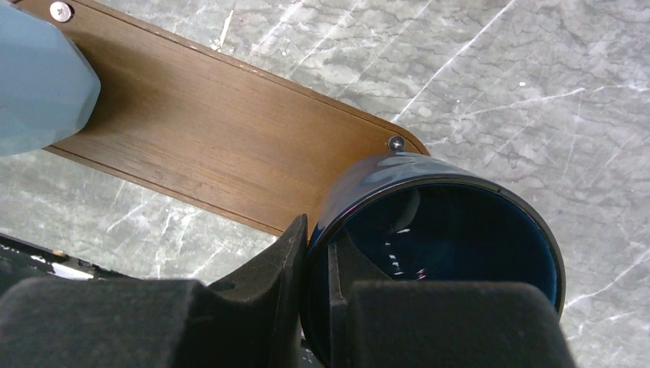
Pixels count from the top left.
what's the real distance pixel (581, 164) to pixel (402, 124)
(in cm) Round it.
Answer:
About 14 cm.
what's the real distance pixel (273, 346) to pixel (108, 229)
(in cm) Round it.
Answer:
About 25 cm.
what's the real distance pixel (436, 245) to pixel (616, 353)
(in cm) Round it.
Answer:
About 25 cm.
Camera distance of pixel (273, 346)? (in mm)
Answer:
About 67 mm.
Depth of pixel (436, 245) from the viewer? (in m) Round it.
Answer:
About 0.19 m.
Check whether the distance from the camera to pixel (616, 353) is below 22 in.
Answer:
Yes.
